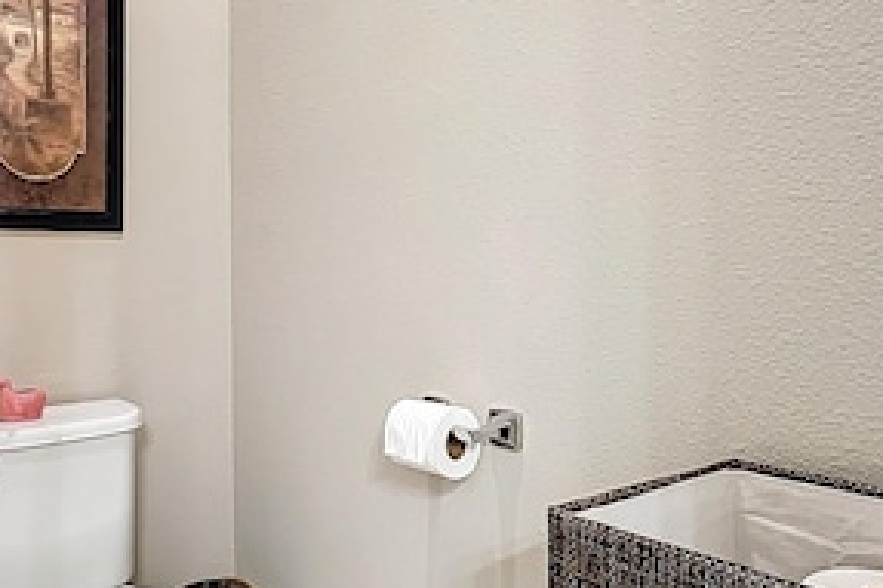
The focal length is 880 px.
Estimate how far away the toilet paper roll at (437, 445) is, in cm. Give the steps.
Opposite edges: (382, 443), (481, 444)
Real size ≈ 15.1 cm
Size in the image = √((481 - 382)² + (444 - 443)²) = 99 px
Distance from the camera = focal length × real size / size in the image = 880 × 15.1 / 99 = 134.2 cm
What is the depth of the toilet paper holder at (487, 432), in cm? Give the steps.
Opposite edges: (422, 398), (523, 415)
Real size ≈ 15.6 cm
Size in the image = √((523 - 422)² + (415 - 398)²) = 102 px
Distance from the camera = focal length × real size / size in the image = 880 × 15.6 / 102 = 134.6 cm
